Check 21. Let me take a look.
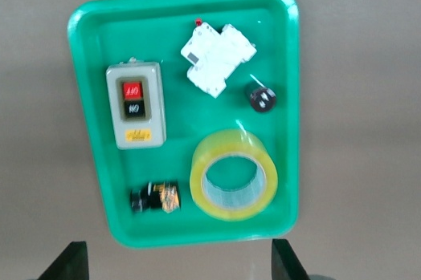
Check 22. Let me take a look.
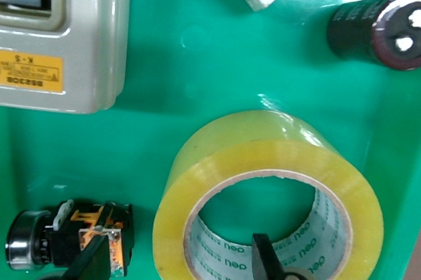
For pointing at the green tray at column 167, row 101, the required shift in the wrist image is up.
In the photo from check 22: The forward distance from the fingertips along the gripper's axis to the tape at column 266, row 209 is 3.5 centimeters.
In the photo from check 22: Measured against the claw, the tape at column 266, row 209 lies right.
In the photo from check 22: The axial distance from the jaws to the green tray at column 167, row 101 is 1.9 centimeters.
